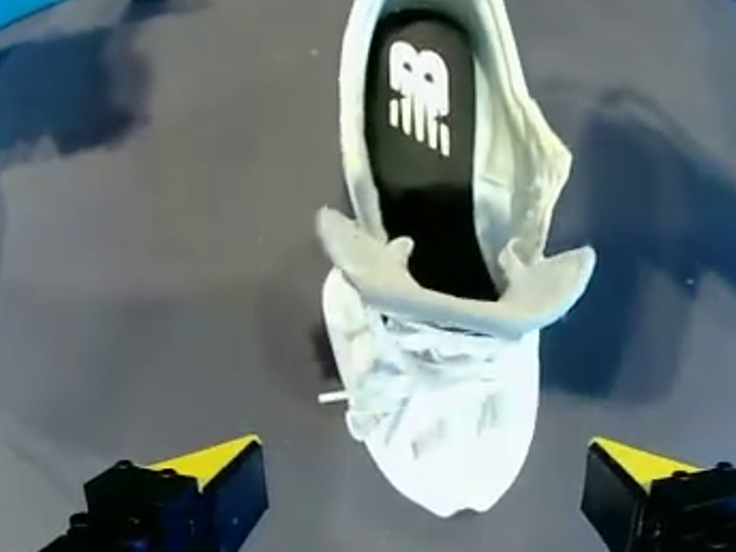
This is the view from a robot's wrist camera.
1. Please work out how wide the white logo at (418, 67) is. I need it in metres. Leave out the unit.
0.028
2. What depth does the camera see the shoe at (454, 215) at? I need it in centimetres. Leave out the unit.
22.5
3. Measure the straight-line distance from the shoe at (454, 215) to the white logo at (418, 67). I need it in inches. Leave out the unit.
3.1
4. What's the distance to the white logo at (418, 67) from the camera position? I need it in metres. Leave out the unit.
0.210
